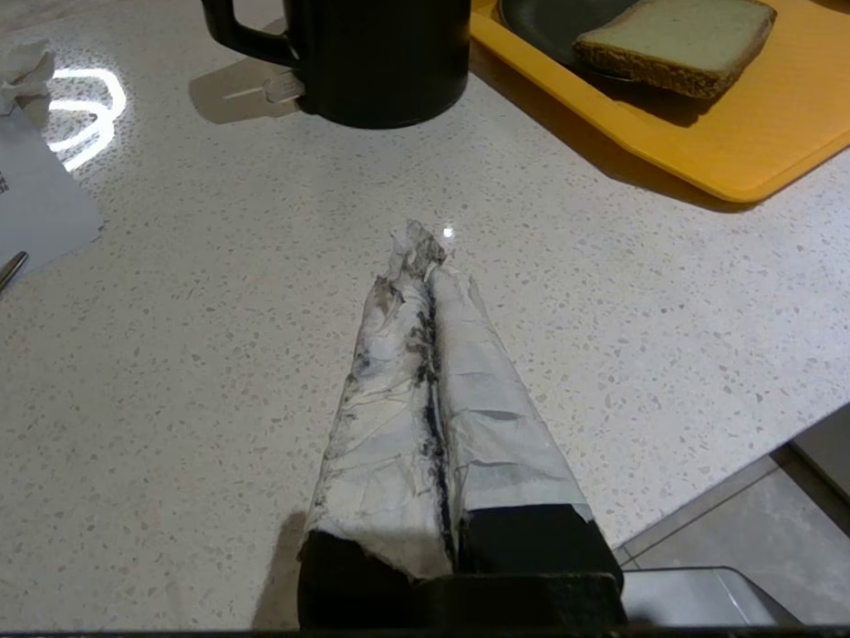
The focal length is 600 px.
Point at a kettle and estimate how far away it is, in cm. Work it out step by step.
Location: (376, 45)
Edges: (244, 55), (468, 55)
Span in pixels = 468 - 244 = 224 px
Real span ≈ 16.3 cm
Depth = focal length * real span / span in pixels = 600 * 16.3 / 224 = 43.7 cm
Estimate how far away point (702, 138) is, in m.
0.423
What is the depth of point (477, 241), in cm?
37.8
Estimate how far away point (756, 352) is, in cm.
31.7
